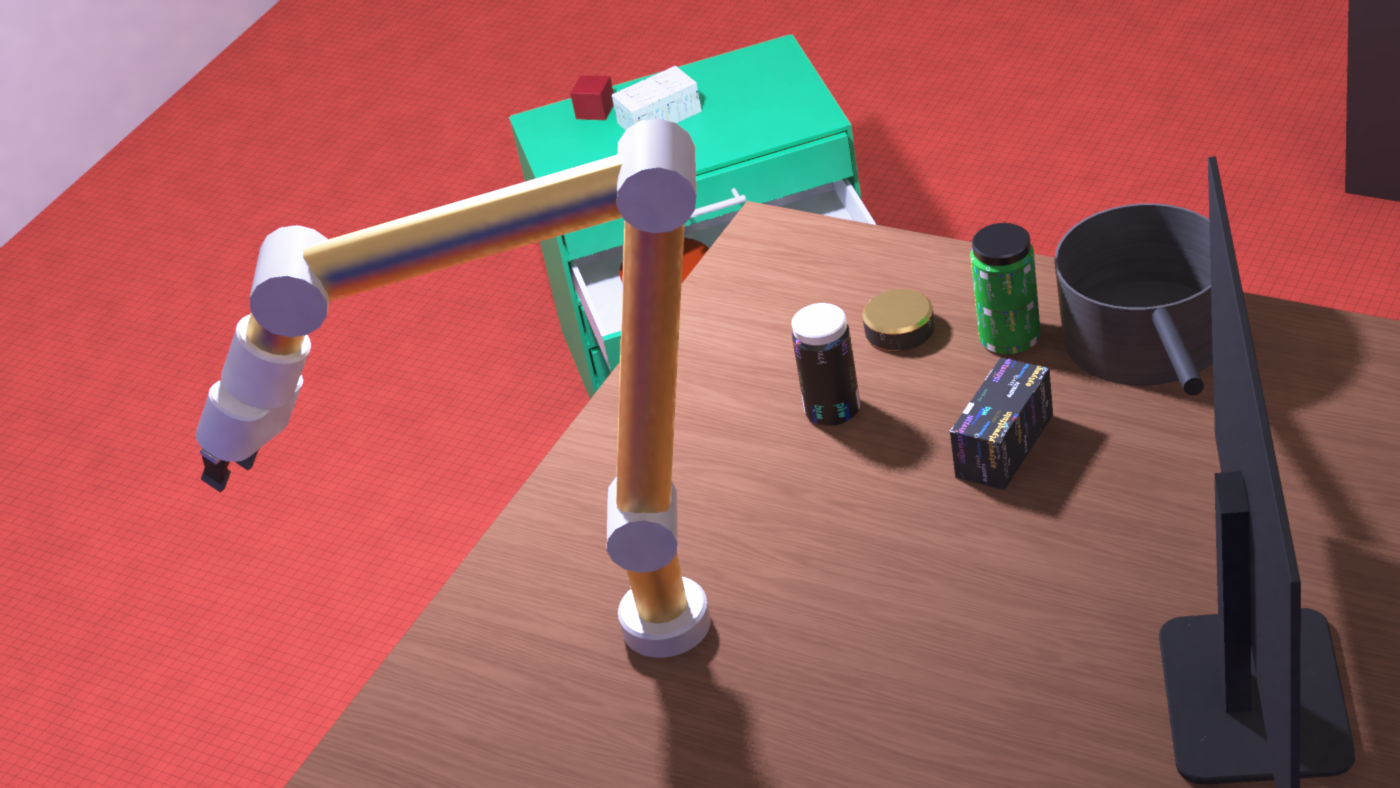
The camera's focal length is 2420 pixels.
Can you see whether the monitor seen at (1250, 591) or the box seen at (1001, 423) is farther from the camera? the box
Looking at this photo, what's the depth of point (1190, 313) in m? approx. 2.73 meters
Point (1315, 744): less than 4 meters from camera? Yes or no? yes
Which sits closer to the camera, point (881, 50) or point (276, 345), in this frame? point (276, 345)
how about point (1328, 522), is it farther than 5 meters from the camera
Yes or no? no
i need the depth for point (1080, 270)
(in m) approx. 2.89 meters
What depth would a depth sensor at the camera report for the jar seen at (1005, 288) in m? approx. 2.80 meters
